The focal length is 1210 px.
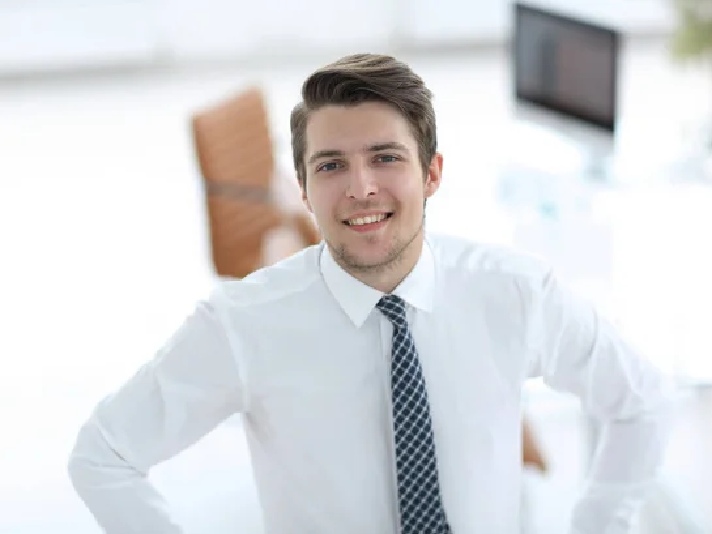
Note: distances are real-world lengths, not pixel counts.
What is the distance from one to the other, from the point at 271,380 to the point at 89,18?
552 cm

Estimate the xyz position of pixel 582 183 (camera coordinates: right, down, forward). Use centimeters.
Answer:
(63, -23, 334)

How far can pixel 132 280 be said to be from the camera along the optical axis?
180 inches

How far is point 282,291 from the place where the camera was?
169 centimetres

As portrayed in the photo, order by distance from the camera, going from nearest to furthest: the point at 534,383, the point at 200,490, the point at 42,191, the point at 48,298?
the point at 200,490 → the point at 534,383 → the point at 48,298 → the point at 42,191

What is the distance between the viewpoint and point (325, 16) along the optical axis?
22.4 ft

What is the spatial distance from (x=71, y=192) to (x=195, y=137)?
2.02m

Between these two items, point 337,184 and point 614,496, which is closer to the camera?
point 337,184

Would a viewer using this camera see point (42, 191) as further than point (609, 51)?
Yes

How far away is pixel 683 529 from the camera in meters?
2.55

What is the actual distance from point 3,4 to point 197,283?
9.79 feet

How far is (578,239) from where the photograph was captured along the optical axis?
9.60 feet

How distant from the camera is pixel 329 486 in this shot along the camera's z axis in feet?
5.63

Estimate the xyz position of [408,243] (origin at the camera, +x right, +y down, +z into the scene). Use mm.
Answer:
(71, -32, 1631)

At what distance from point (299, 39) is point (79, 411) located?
364 cm

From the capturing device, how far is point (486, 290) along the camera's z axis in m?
1.71

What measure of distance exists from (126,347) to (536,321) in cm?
260

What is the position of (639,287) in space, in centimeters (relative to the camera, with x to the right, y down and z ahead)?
(64, 5, 274)

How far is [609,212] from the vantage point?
3.13 metres

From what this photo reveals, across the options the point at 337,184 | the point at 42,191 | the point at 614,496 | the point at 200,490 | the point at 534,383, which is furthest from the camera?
the point at 42,191

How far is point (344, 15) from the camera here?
22.5ft

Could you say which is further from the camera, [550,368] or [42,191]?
[42,191]

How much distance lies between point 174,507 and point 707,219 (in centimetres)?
151
